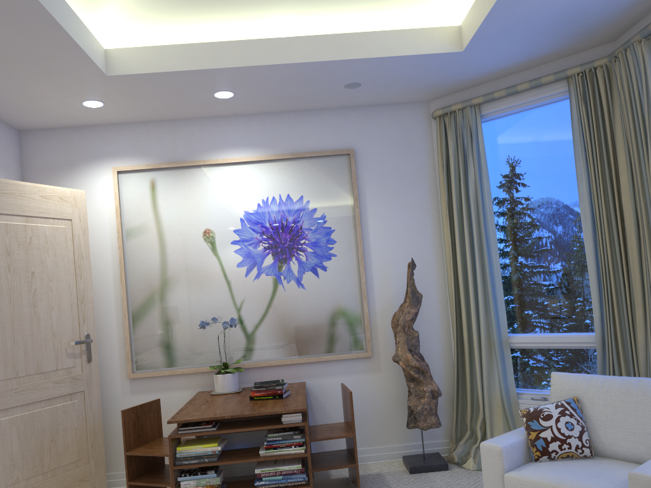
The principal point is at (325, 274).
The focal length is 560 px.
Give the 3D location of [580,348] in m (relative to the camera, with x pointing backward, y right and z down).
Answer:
(-3.42, 1.55, 0.45)

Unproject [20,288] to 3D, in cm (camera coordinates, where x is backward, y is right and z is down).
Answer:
(-329, -178, 9)

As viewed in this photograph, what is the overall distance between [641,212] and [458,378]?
62.2 inches

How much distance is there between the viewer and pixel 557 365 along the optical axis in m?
3.51

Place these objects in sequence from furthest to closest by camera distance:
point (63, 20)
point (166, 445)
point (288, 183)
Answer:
point (288, 183) > point (166, 445) > point (63, 20)

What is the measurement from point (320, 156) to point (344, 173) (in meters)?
0.21

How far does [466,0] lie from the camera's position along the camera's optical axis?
3.15 m

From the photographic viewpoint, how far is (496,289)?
3.71 m

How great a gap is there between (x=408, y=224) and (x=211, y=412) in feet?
6.13

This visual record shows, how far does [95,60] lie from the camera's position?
294cm

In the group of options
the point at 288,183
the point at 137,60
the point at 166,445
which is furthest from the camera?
the point at 288,183

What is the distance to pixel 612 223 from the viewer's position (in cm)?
323

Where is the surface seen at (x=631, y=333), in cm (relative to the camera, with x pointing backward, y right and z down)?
(-317, 172, 33)

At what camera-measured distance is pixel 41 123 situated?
12.4ft

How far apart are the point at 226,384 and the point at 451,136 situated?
2.25 metres

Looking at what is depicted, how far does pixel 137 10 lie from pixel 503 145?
2387 millimetres

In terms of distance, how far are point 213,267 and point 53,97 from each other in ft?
4.67

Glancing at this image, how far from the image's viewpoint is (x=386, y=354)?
3.95 metres

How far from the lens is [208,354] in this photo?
3887 mm

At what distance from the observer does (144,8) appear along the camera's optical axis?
3059 millimetres

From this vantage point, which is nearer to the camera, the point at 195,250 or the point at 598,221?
the point at 598,221

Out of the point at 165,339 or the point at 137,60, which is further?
the point at 165,339
